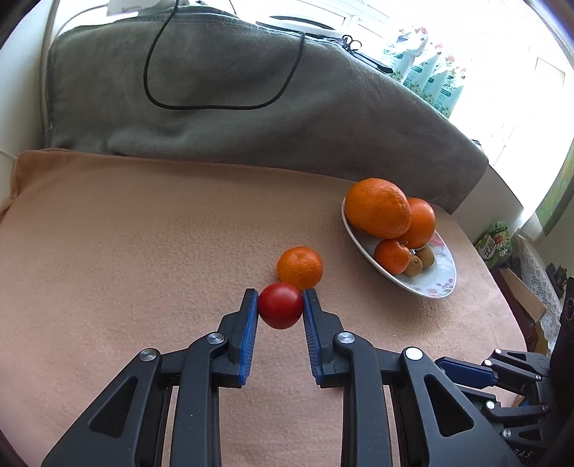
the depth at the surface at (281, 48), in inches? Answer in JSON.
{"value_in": 7.2}
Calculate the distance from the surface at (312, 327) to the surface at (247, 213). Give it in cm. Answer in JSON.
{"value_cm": 16.5}
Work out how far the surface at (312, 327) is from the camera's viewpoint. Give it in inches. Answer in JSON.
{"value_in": 3.5}
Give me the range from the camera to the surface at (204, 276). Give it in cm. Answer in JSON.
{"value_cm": 16.6}
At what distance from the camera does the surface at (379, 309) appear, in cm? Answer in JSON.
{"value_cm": 19.6}
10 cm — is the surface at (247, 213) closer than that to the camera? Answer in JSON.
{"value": false}
